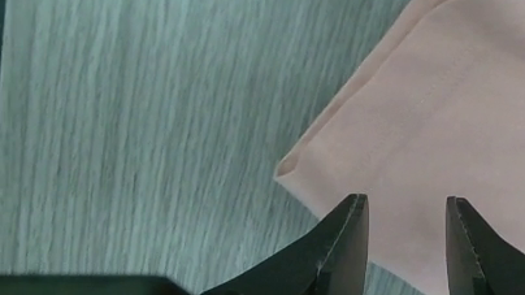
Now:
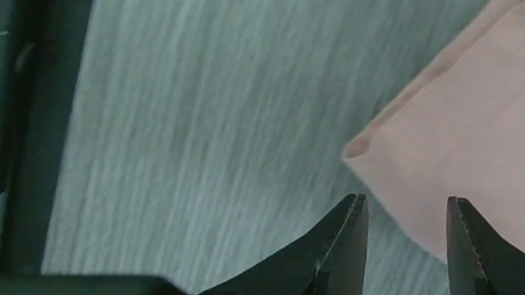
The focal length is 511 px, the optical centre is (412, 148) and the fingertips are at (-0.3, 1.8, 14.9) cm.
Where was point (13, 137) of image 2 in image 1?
out of view
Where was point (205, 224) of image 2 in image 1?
[146, 254]
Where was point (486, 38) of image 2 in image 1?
[404, 46]
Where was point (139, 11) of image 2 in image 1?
[51, 48]
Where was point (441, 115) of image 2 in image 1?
[368, 125]
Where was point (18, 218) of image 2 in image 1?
out of view
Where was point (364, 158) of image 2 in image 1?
[295, 174]
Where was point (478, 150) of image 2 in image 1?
[410, 156]
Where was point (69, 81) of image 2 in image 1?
out of view
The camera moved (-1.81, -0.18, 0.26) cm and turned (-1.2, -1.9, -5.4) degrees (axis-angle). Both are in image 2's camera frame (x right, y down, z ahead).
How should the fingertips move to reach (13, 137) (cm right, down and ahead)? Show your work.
In image 1: out of view, so can't triangulate
Estimated depth ≈ 16.3 cm
Right of the camera ≈ -12.9 cm
Down from the camera ≈ -0.4 cm
From the fingertips = (right, down, depth) - fingertips = (-12.9, -0.4, 16.3) - (-0.3, 1.8, 14.9) = (-12.6, -2.2, 1.4) cm
Between the fingers? no
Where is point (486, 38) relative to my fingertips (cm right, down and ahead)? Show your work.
In image 1: (404, 46)
Lens distortion: small
Corrected for the turn = (404, 46) rotated by (1.2, 1.9, 5.4) degrees = (431, 35)
Parallax in x = 431 - 486 = -55 px
Pixels from centre = 431 - 412 = 19 px
Depth = (focal length × move right - pixels from centre × move ahead) / parallax = (511 × (-1.81) - 19 × 0.26) / (-55) = (-924.91 - 4.94) / (-55) = -929.85 / (-55) = 16.9 cm
Right of the camera = (x - centre x) × depth / focal length = (486 - 412) × 16.9 / 511 = 2.4 cm
Down from the camera = (y - centre y) × depth / focal length = (38 - 148) × 16.9 / 511 = -3.6 cm
From the fingertips = (right, down, depth) - fingertips = (2.4, -3.6, 16.9) - (-0.3, 1.8, 14.9) = (2.7, -5.4, 2.0) cm
Between the fingers? no
